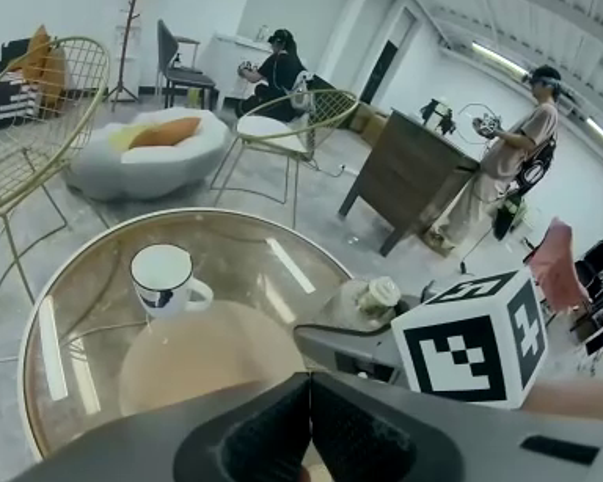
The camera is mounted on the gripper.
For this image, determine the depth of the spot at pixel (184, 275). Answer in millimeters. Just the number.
274
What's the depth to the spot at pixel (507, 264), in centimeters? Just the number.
247.7
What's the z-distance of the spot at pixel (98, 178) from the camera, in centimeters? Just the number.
79.9
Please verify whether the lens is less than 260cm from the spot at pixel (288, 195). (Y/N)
Y
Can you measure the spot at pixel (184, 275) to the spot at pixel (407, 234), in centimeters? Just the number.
141.7
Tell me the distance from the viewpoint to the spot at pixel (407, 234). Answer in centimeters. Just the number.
143.1
